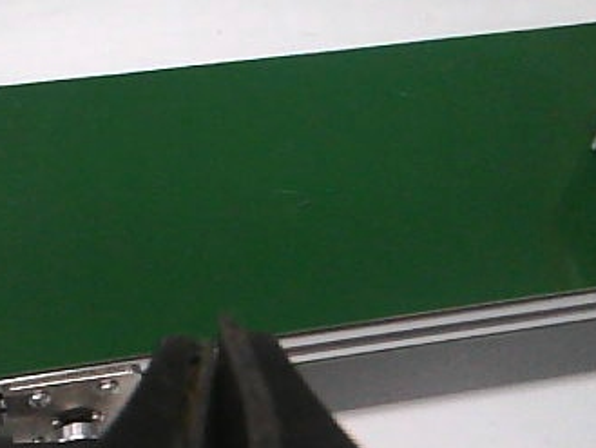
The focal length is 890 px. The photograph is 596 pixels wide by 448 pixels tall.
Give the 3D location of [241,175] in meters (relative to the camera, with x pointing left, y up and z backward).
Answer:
(0.024, 0.021, -0.376)

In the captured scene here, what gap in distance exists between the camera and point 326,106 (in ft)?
1.331

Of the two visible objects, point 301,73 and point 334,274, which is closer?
point 334,274

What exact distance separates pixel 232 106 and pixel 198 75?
0.082 feet

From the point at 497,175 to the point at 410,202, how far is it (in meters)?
0.042

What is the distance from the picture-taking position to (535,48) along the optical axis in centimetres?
44.3

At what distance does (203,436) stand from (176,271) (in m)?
0.251

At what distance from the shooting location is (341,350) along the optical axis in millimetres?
345

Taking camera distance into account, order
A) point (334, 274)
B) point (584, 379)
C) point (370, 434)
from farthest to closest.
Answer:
point (584, 379)
point (370, 434)
point (334, 274)

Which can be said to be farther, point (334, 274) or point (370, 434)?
point (370, 434)

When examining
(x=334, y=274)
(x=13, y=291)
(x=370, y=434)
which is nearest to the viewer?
(x=13, y=291)

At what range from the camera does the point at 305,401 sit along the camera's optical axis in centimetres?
9.7

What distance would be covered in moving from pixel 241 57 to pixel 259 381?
0.435 m

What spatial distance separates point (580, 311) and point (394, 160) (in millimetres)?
96

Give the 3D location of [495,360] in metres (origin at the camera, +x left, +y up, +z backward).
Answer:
(-0.082, -0.057, -0.388)

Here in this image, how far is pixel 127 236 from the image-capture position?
1.148ft

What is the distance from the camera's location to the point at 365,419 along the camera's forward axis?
39.1 centimetres

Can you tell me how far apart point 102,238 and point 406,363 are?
0.133 meters

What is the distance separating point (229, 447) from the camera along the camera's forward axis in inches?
4.13

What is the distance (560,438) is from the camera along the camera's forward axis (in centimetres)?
39.7

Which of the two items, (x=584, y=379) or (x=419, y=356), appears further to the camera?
(x=584, y=379)

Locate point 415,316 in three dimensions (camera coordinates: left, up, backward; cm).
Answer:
(-4.4, -3.5, -34.4)

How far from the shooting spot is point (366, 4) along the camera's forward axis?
0.560m
